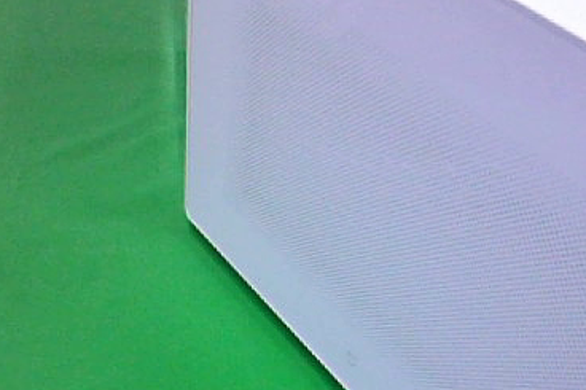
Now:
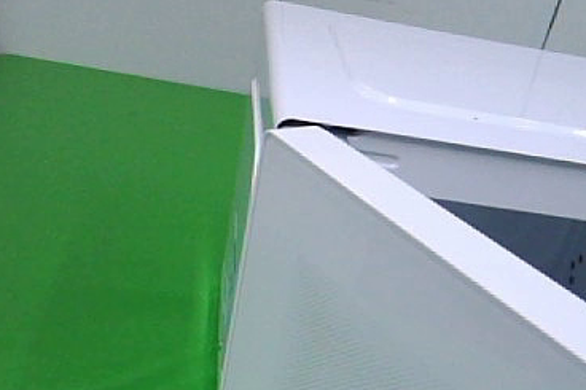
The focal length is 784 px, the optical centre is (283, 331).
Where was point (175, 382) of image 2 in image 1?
[149, 131]
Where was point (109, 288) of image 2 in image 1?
[73, 50]
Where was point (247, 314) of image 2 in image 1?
[197, 23]
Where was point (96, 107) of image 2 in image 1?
out of view
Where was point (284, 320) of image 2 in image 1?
[230, 19]
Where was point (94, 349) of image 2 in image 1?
[67, 107]
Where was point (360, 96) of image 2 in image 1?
out of view
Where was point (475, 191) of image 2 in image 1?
out of view
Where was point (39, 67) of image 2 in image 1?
out of view
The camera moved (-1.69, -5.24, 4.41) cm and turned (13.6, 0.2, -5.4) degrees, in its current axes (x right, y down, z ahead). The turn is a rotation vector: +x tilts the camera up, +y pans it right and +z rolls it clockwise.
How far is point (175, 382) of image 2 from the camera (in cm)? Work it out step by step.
Same point in image 1: (149, 131)
Lens distortion: small
Corrected for the turn = (149, 131) rotated by (-13.6, -0.2, 5.4) degrees = (161, 310)
Disparity in y = 310 − 382 = -72 px
Pixels from centre = 310 − 331 = -21 px
Depth = (focal length × move down − pixels from centre × move ahead) ÷ disparity = (784 × (-5.24) − (-21) × 4.41) ÷ (-72) = (-4108.16 − (-92.61)) ÷ (-72) = -4015.55 ÷ (-72) = 55.8 cm
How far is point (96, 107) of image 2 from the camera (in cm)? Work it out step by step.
Same point in image 1: out of view, so can't triangulate
Depth by eye ≈ 93.7 cm
